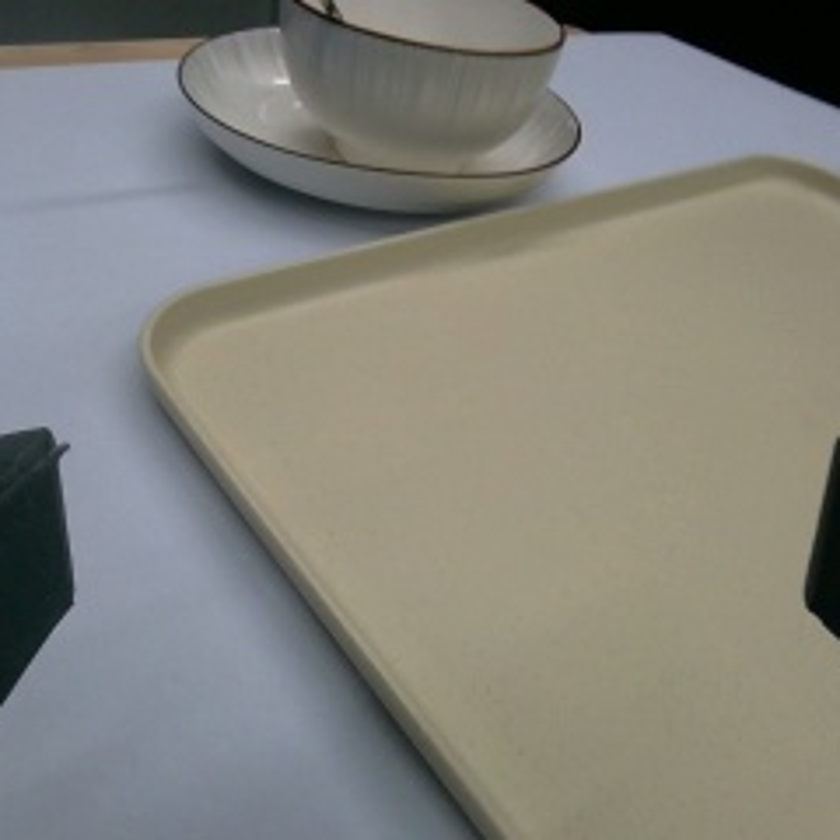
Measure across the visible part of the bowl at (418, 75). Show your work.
Actual size ≈ 10.0 cm
Edges: (292, 85), (547, 85)
Size in pixels = 547 − 292 = 255 px
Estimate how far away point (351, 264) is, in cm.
26.6
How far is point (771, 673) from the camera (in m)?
0.177
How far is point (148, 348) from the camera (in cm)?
21.3
